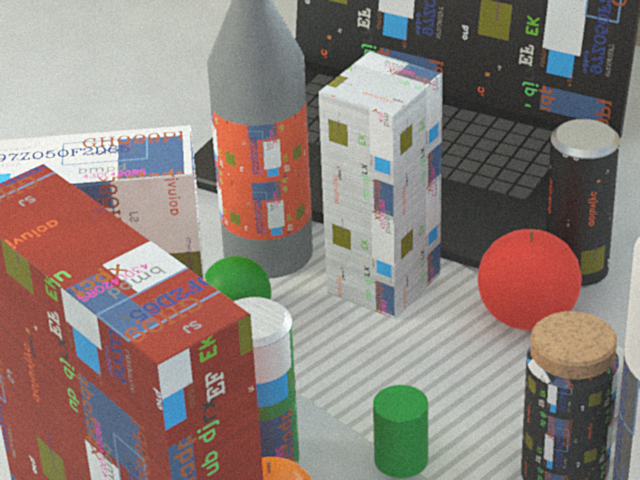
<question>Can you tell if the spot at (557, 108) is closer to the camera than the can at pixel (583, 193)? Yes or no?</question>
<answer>No</answer>
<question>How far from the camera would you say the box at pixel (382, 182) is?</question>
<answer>4.1 feet</answer>
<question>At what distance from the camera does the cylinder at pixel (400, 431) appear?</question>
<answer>3.8 feet</answer>
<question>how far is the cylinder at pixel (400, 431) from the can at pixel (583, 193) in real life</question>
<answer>0.9 feet</answer>
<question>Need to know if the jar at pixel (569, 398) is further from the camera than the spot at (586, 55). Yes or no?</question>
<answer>No</answer>
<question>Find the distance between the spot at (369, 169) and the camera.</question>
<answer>4.1 feet</answer>
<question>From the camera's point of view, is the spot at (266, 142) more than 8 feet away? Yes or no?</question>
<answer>No</answer>
